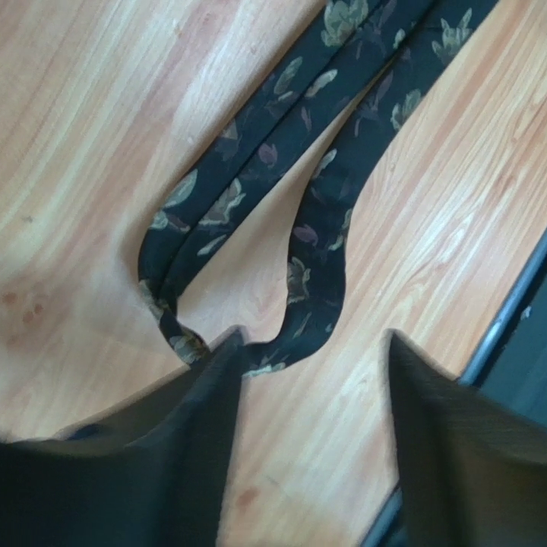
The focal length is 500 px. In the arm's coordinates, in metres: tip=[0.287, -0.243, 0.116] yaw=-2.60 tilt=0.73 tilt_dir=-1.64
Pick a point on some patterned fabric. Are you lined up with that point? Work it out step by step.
Patterned fabric: pixel (390, 42)
Spot straight below the gripper: (215, 258)
Offset right in the picture: about 0.092 m
Offset up in the picture: about 0.102 m
Picture right, in the arm's axes = (cos(yaw), sin(yaw)) = (cos(-2.60), sin(-2.60)) = (-0.857, -0.516)
Picture up, in the arm's axes = (-sin(yaw), cos(yaw)) = (0.516, -0.857)
Move = offset right * picture right + offset up * picture up = 0.092 * (-0.857, -0.516) + 0.102 * (0.516, -0.857) = (-0.026, -0.135) m
Goal = tip + move = (0.287, -0.243) + (-0.026, -0.135) = (0.261, -0.378) m
Distance to move = sqrt((-0.026)^2 + (-0.135)^2) = 0.137 m
Lined up (within 0.02 m)? 0.137 >= 0.02, so no
